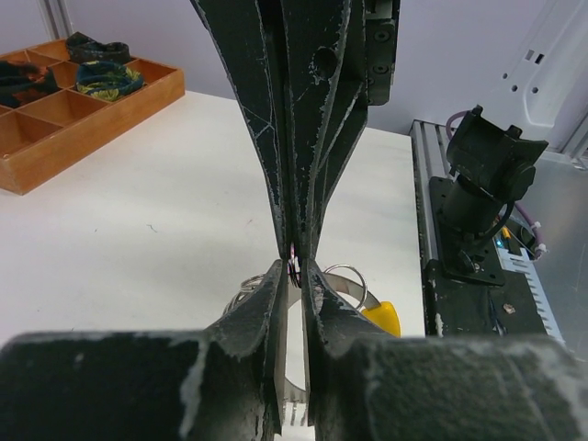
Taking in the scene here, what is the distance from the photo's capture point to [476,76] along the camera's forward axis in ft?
2.09

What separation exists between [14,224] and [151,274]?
16.9 centimetres

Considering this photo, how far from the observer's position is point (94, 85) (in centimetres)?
54.9

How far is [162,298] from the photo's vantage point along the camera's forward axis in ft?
1.11

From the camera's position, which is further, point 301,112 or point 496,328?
point 496,328

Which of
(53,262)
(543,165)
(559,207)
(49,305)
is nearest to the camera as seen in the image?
(49,305)

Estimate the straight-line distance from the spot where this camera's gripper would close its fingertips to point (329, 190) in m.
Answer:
0.04

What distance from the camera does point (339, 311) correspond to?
0.09 m

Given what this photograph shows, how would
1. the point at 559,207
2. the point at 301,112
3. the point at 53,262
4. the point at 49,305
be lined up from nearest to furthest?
the point at 301,112 → the point at 49,305 → the point at 53,262 → the point at 559,207

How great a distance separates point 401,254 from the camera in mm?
423

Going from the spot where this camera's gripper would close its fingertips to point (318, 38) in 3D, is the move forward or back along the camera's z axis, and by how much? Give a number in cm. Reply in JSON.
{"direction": "back", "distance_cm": 4.6}

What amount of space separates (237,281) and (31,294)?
18.5 centimetres

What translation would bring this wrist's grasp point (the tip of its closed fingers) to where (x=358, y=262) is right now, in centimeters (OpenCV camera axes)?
(6.9, 2.9, 25.5)

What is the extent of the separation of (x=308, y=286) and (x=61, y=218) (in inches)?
15.43

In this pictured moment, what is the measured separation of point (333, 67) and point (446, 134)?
23.04 inches

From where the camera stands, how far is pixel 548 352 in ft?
0.11

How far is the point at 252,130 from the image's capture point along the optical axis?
0.409ft

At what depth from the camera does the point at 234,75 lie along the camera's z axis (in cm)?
11.6

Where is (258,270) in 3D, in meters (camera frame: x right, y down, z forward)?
(-0.043, 0.053, 0.377)

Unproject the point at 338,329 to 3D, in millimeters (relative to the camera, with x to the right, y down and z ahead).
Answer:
(9, 24, 78)

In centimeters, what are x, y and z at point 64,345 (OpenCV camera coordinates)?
(-2.2, 1.2, 3.3)

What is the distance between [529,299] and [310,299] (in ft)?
1.26

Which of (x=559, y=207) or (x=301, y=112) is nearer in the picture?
(x=301, y=112)

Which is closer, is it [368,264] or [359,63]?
[359,63]

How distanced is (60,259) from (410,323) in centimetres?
35.3

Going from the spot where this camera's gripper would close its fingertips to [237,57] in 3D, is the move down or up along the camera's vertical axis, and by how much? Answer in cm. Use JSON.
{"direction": "up", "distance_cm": 7.0}

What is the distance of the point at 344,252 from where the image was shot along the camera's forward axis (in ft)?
1.36
